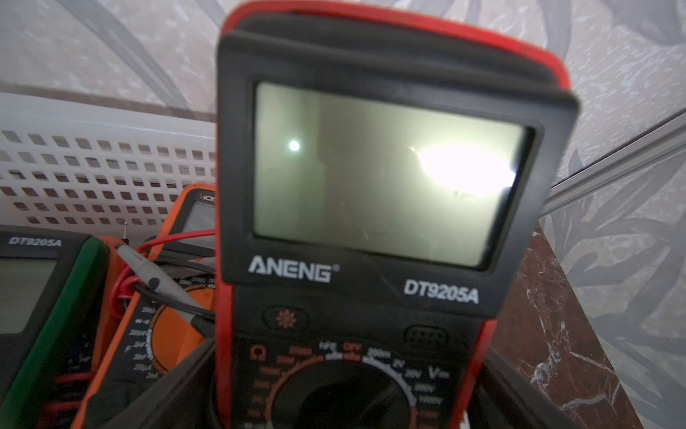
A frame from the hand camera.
In reach or out of reach: with a 21 cm straight-line reach from the fingertips, is the orange multimeter at column 153, row 341 within reach?
(A) Yes
(B) No

A

Which way along the image's horizontal axis does the orange multimeter at column 153, row 341 need to go to meet the red-edged multimeter at column 396, row 122? Select left or right.
(A) right
(B) left

A

Would getting the red-edged multimeter at column 396, row 122 to the orange multimeter at column 153, row 341 involve moving it closer to the camera or farther from the camera?
(A) closer
(B) farther

B

Relative to the photo, should the red-edged multimeter at column 396, row 122 be pushed down or up so it arrives at the orange multimeter at column 153, row 341?
(A) down
(B) up

A

